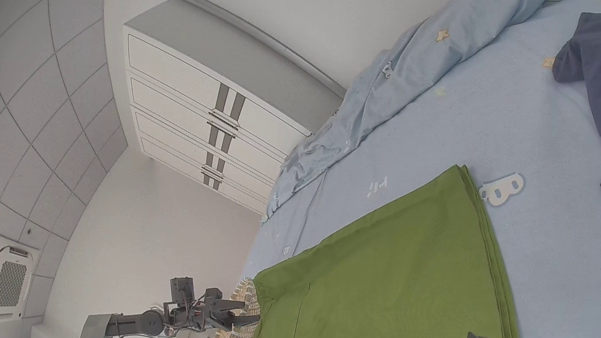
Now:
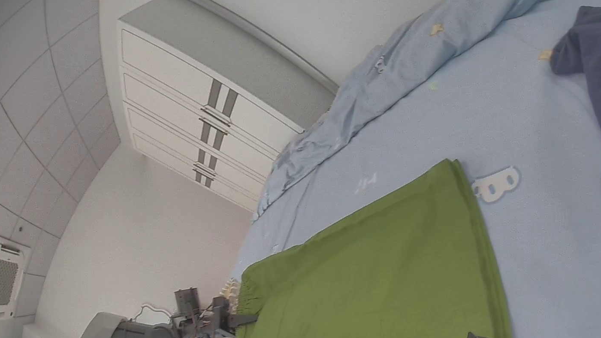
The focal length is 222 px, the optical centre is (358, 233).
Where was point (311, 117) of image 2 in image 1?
[318, 120]
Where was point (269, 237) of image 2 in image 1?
[280, 239]
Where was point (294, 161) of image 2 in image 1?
[303, 163]
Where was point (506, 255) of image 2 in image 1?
[512, 254]
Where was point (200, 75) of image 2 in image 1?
[208, 79]
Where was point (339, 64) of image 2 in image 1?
[346, 68]
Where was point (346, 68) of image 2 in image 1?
[353, 72]
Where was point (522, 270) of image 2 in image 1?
[526, 268]
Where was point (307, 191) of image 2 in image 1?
[318, 194]
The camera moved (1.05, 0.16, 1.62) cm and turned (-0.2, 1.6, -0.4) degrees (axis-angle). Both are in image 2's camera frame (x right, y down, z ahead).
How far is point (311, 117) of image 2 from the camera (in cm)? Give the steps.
Same point in image 1: (318, 120)
Lens distortion: too large to triangulate
Depth by eye ≈ 133.6 cm
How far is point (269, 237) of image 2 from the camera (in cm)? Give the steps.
Same point in image 1: (280, 239)
Lens distortion: small
With the camera's turn undone = (280, 239) rotated by (0.2, -1.6, 0.4) degrees = (273, 238)
Disparity in x = 273 − 269 = 4 px, too small to triangulate
Depth by eye ≈ 77.8 cm
